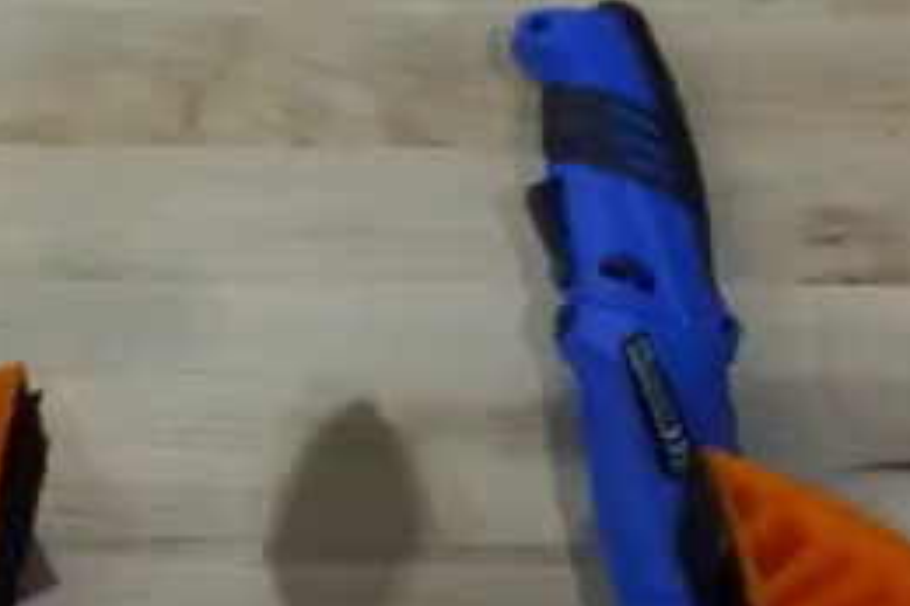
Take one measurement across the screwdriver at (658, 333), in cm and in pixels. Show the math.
Real size ≈ 5.4 cm
Endpoints: (561, 354), (732, 318)
Apparent size = sqrt((732 - 561)^2 + (354 - 318)^2) = 175 px
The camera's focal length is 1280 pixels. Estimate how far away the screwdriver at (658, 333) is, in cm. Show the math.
Distance = focal length * real size / apparent size = 1280 * 5.4 / 175 = 39.5 cm
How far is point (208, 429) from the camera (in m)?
0.423
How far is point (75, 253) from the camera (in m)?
0.430
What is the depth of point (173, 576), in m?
0.418
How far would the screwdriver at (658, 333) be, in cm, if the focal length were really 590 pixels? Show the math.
Distance = focal length * real size / apparent size = 590 * 5.4 / 175 = 18.2 cm
